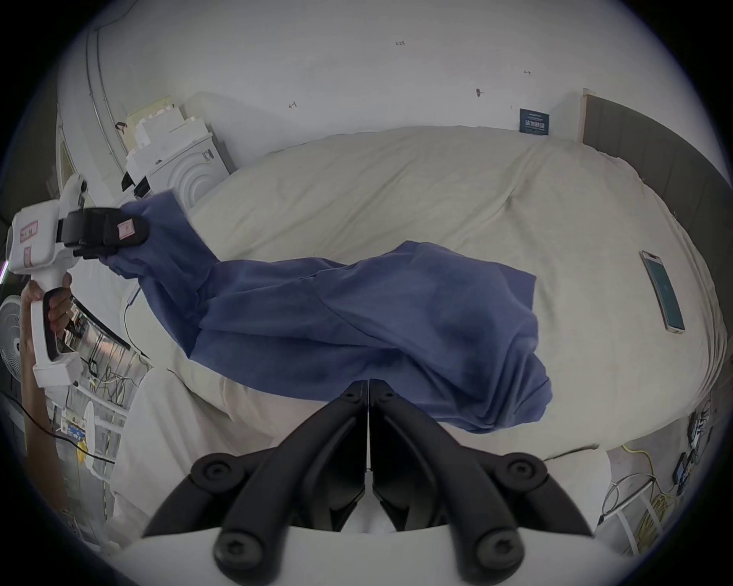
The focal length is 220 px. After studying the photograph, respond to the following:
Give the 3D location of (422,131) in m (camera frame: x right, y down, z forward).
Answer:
(0.227, -0.658, 0.700)

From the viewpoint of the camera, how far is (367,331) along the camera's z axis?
170 millimetres

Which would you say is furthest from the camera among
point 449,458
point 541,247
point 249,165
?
point 249,165

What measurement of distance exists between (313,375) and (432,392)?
0.097m

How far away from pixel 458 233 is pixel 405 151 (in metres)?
0.398

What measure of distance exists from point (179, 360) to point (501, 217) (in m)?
0.562

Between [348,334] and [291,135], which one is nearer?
[348,334]

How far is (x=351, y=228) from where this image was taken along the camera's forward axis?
327 mm

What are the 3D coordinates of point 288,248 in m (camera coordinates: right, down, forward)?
(-0.126, -0.074, 0.333)

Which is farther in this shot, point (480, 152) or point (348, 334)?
point (480, 152)

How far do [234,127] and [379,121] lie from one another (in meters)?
0.979

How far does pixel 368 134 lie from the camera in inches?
32.14

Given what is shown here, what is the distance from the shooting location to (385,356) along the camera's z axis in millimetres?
166

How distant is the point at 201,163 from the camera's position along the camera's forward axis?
92.1 cm

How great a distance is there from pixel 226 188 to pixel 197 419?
948 mm

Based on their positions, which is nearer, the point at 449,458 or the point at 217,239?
the point at 449,458

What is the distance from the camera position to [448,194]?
0.333 metres

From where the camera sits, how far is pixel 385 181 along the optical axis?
40.5cm

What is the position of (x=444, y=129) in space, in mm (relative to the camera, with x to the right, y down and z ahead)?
(321, -668, 684)

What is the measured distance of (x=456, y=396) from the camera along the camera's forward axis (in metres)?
0.136

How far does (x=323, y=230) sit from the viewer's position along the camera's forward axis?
1.114 ft

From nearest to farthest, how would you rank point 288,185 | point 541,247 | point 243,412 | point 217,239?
point 243,412 → point 541,247 → point 217,239 → point 288,185

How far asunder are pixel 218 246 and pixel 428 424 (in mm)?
525
